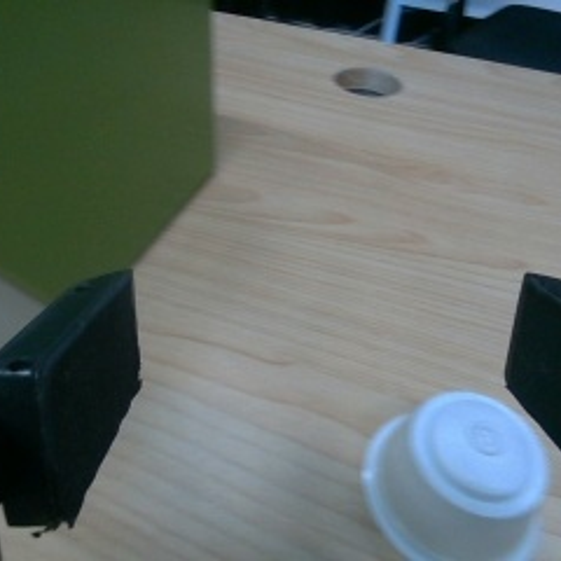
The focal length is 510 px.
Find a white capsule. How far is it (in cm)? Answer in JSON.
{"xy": [459, 475], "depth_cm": 13.2}
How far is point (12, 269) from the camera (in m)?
0.151
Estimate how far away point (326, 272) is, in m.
0.227
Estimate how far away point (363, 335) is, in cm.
20.2
